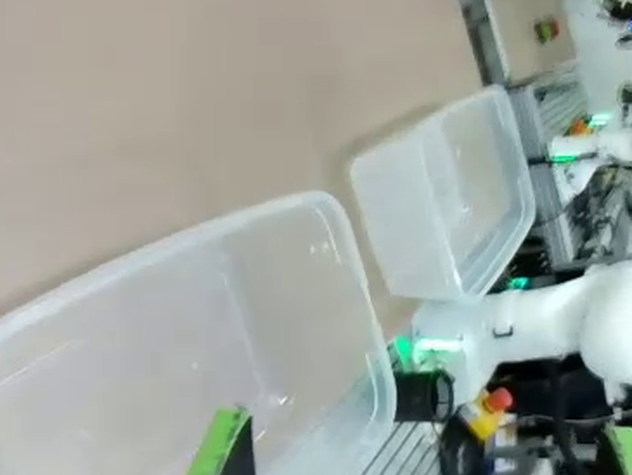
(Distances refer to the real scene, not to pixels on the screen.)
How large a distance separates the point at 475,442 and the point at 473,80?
65.9 cm

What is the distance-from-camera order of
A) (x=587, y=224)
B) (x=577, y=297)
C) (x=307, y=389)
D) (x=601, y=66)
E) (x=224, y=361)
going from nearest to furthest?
1. (x=224, y=361)
2. (x=307, y=389)
3. (x=577, y=297)
4. (x=587, y=224)
5. (x=601, y=66)

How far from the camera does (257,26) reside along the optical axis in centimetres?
59.8

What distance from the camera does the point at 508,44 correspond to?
1934 mm

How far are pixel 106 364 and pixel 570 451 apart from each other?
1046mm

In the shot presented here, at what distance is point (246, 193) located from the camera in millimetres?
558

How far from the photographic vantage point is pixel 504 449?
1.181m

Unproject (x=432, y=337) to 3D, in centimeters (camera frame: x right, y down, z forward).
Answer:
(18.5, 15.9, 98.5)

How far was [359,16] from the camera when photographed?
755 millimetres

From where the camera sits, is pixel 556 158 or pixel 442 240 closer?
pixel 442 240

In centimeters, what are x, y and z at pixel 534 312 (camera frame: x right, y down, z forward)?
(32.7, 11.2, 90.0)

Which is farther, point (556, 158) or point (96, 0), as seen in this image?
point (556, 158)

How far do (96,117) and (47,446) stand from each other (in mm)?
233

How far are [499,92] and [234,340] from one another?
1.742 ft

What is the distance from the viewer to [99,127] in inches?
17.42

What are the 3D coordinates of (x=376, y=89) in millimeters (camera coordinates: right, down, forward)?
(72, -184, 761)

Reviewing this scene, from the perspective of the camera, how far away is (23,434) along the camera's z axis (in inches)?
14.07

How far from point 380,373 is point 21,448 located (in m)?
0.288

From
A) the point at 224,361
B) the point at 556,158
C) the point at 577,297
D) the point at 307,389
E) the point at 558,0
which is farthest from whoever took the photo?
the point at 558,0

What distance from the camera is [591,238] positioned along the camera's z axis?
217.4 centimetres

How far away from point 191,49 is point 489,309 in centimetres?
63.1

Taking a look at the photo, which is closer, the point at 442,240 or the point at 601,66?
the point at 442,240

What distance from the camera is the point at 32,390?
0.368 m
